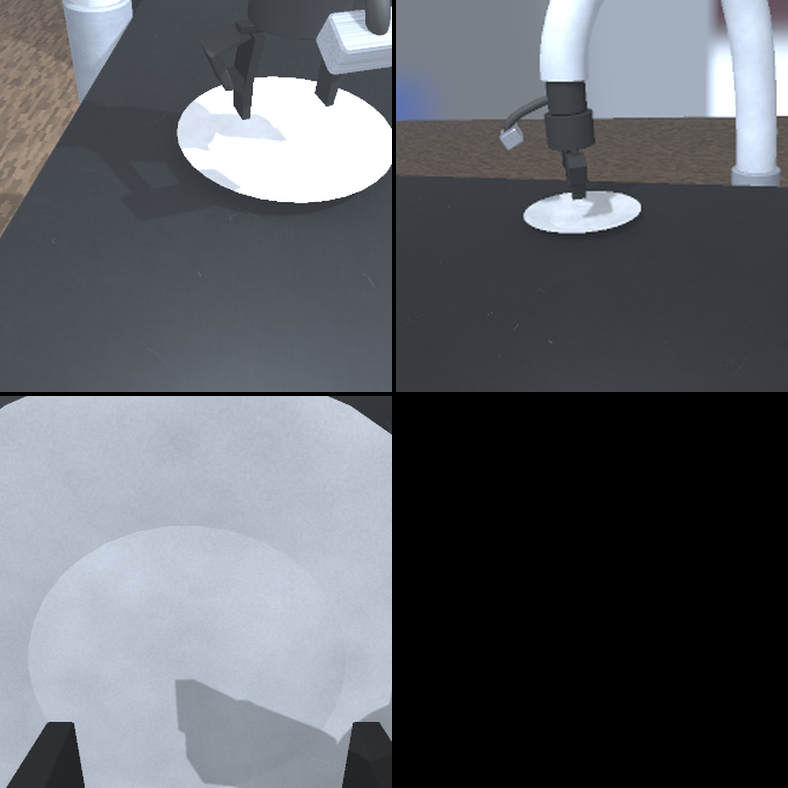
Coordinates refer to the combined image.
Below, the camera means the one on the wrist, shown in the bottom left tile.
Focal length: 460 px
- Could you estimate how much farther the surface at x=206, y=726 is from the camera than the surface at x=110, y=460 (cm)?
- Around 4.6 cm
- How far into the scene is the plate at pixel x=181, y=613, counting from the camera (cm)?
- Around 14.8 cm
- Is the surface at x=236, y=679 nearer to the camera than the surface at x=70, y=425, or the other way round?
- The surface at x=70, y=425
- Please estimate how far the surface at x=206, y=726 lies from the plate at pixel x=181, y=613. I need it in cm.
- Around 4.8 cm
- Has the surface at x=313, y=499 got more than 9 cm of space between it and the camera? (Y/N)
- Y
